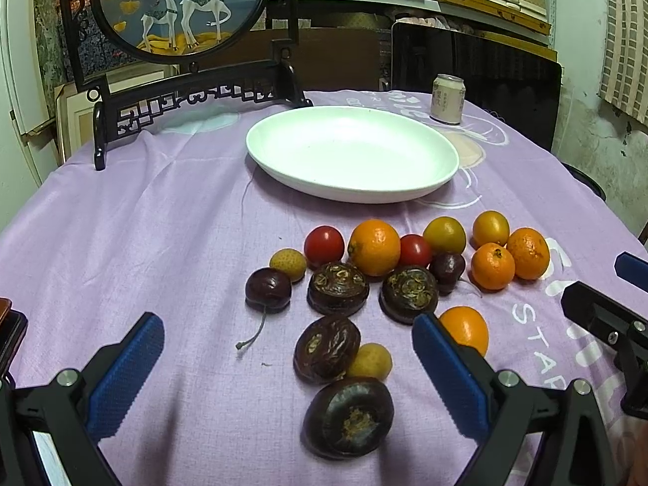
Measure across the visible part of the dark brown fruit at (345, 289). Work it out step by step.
Actual size ≈ 3.9 cm
Endpoints: (308, 286), (368, 291)
Size in pixels = √((368 − 308)² + (291 − 286)²) = 60 px
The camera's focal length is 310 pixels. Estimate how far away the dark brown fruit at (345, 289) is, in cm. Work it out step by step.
Distance = focal length × actual size / size in pixels = 310 × 3.9 / 60 = 20.1 cm
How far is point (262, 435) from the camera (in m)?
0.13
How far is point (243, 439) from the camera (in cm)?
13.0
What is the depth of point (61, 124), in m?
1.09
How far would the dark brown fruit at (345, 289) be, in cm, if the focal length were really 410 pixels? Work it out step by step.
Distance = focal length × actual size / size in pixels = 410 × 3.9 / 60 = 26.6 cm
